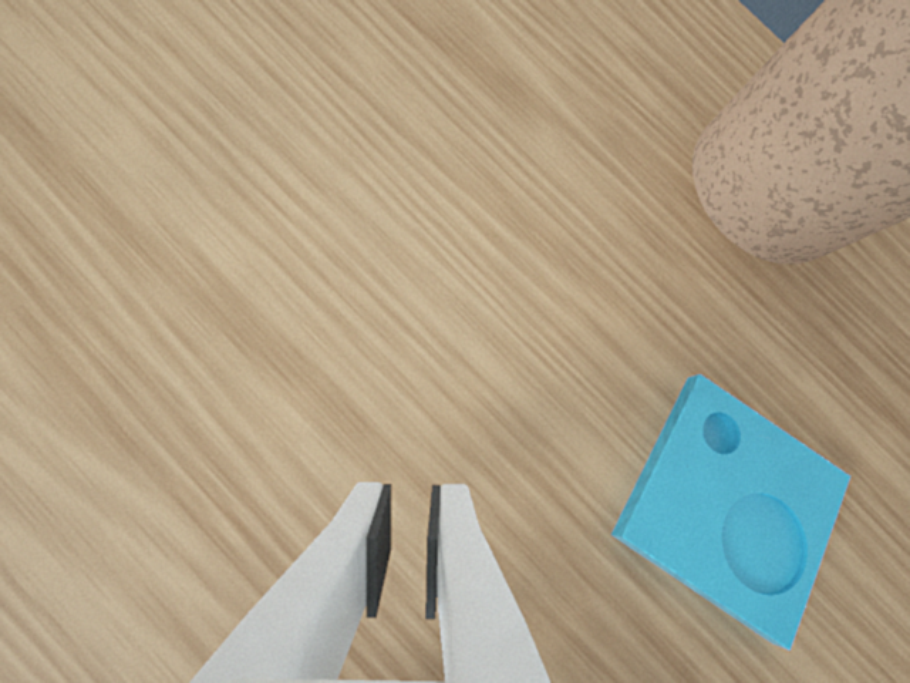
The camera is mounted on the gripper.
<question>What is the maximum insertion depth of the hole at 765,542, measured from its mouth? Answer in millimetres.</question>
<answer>3</answer>
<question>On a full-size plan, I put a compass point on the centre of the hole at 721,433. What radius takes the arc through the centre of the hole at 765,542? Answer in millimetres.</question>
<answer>41</answer>
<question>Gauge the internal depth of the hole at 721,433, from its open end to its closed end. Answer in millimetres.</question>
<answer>6</answer>
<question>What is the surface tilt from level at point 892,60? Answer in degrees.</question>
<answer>90</answer>
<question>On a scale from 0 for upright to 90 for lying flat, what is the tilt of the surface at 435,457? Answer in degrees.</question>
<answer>90</answer>
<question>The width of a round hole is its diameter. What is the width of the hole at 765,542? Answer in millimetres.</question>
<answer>35</answer>
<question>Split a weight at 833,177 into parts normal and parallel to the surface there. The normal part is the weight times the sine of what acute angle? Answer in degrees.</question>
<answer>1</answer>
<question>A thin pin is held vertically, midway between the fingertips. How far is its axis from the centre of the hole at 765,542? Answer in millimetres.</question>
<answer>132</answer>
